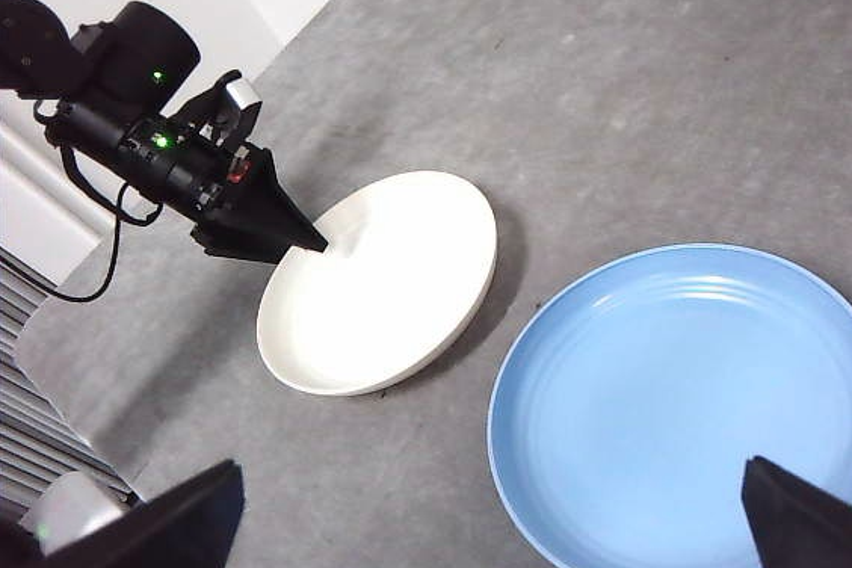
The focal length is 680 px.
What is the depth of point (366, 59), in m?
0.742
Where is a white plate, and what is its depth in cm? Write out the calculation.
Pixel: (357, 314)
Opposite edges: (284, 381), (476, 189)
Span in the image = sqrt((476 - 284)^2 + (381 - 189)^2) = 272 px
Actual span ≈ 19.5 cm
Distance from the camera = focal length * actual span / span in the image = 680 * 19.5 / 272 = 48.8 cm
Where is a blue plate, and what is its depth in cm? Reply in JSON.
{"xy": [683, 363], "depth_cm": 37.5}
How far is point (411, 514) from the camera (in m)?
0.401
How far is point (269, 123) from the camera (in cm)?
75.3
